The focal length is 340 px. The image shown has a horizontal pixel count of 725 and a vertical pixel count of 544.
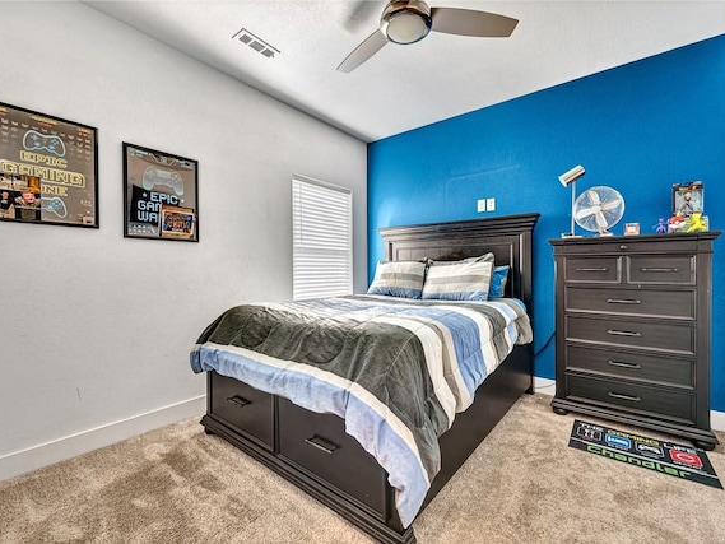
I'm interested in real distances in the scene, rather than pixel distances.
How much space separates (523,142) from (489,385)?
222 cm

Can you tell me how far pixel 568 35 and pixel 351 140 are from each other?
2.32 m

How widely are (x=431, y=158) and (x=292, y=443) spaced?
3084mm

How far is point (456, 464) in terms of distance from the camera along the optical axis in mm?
1701

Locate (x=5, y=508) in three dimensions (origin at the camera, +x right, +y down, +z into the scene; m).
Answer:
(-1.61, 1.07, 1.57)

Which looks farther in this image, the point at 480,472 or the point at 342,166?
the point at 342,166

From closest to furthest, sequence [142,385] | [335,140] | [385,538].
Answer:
[385,538], [142,385], [335,140]

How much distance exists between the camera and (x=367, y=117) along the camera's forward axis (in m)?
3.52

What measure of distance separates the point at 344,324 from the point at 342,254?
2334 millimetres

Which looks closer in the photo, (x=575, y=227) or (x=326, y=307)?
(x=326, y=307)

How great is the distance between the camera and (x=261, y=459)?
5.99ft

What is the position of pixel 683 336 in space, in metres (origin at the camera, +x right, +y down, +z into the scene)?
(1.97, 0.40, 2.02)

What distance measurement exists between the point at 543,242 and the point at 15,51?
3.70 m

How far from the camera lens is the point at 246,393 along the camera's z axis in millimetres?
1942

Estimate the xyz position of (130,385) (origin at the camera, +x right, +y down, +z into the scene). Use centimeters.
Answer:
(-151, 74, 225)

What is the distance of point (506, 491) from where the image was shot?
1.59 m

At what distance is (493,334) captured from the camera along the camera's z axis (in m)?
2.04

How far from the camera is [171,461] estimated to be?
1.91m

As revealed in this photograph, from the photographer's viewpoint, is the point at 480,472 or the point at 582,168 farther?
the point at 582,168

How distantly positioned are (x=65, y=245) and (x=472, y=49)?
9.52 feet

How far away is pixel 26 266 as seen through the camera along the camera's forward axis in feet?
6.15

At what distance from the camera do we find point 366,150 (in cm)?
423

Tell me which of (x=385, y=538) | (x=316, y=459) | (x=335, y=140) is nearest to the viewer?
(x=385, y=538)
